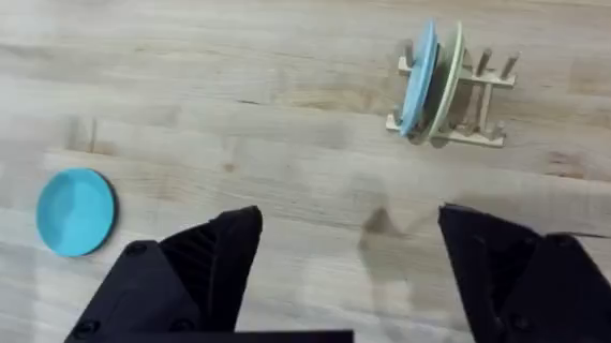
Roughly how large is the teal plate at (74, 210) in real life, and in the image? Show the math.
Actual span ≈ 11.6 cm
Edges: (76, 168), (76, 256)
Span in the image = 256 − 168 = 88 px
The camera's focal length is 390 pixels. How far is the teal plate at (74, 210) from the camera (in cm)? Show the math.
Distance = focal length × actual span / span in the image = 390 × 11.6 / 88 = 51.4 cm
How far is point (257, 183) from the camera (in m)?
0.478
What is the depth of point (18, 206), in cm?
53.5
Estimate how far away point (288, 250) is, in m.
0.463
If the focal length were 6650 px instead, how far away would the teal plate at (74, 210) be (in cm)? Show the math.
Distance = focal length × actual span / span in the image = 6650 × 11.6 / 88 = 876.6 cm
